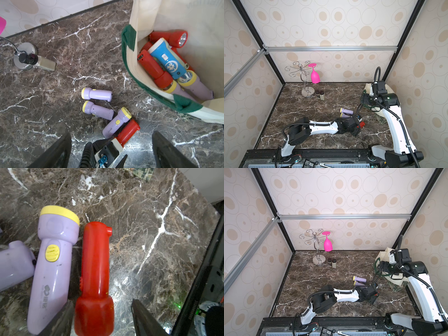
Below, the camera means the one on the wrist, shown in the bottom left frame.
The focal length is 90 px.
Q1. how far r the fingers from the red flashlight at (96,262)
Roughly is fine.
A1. About 0.04 m

